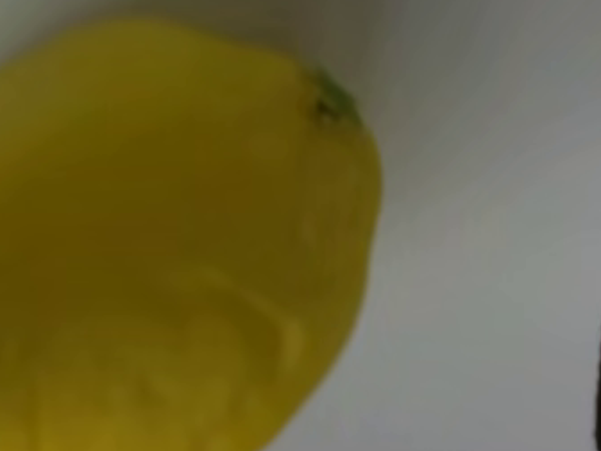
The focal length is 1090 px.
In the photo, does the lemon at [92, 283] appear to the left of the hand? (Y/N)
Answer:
Y
